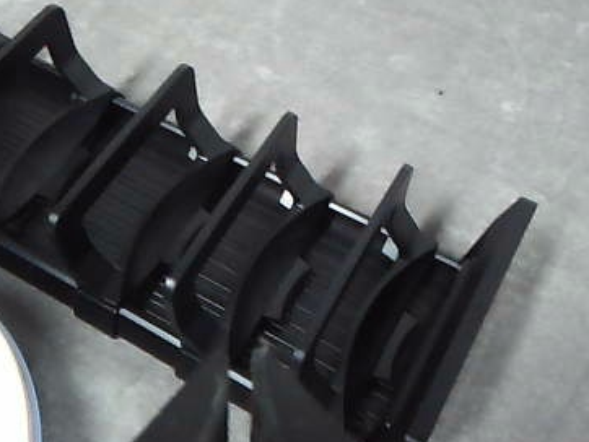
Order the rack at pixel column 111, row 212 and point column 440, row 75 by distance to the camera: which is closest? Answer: The rack at pixel column 111, row 212
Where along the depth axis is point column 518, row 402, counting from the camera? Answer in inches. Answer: 13.6 in
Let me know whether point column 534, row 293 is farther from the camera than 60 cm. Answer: Nope
